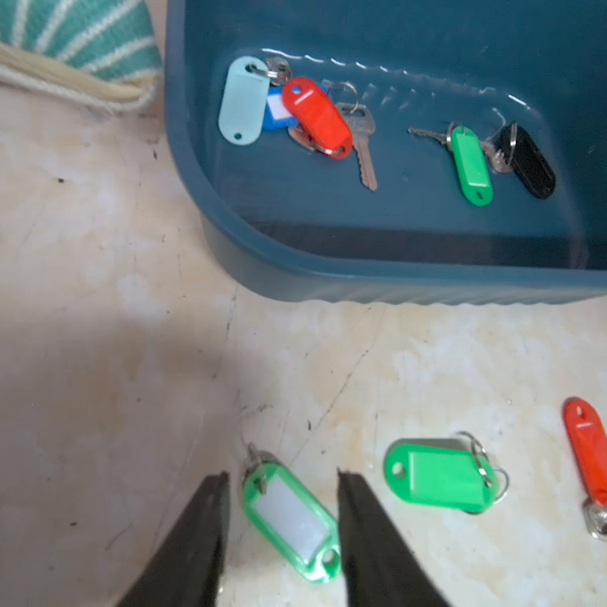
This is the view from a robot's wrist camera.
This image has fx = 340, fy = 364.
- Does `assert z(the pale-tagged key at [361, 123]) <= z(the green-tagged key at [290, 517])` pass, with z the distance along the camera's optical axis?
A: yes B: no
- B
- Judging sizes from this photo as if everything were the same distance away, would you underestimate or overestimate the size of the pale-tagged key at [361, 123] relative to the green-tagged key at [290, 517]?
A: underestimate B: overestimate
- A
